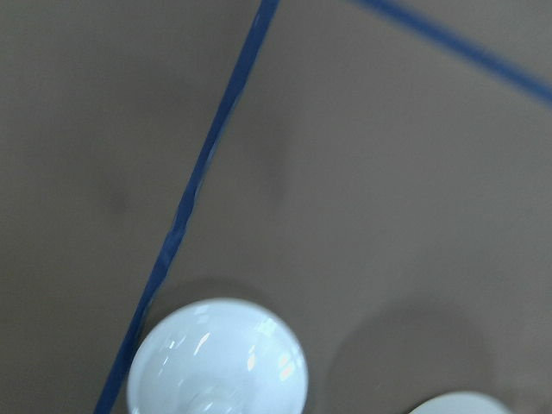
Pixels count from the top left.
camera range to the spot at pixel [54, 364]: 25.4 centimetres
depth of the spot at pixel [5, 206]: 24.2 centimetres
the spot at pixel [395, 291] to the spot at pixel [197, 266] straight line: 13.3 centimetres
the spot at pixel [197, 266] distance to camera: 25.6 centimetres
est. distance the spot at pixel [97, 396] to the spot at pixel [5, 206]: 13.3 centimetres
